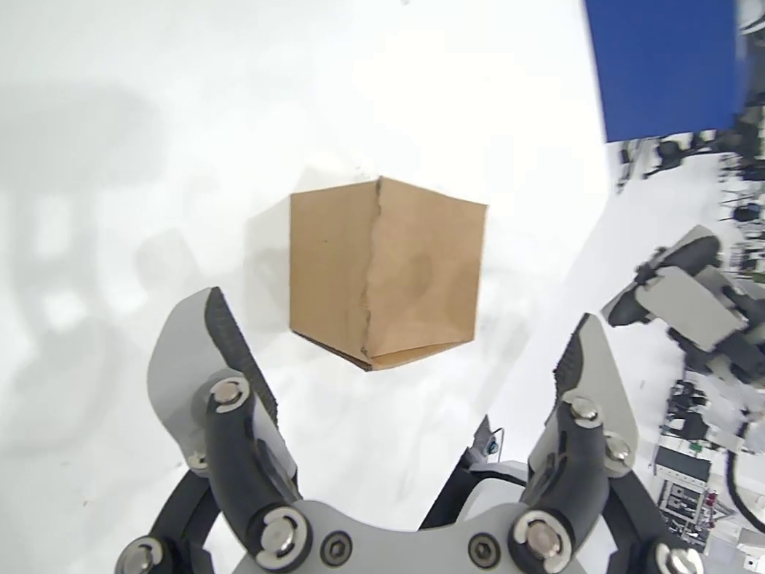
* **the brown cardboard carton span across:** 4.2 inches
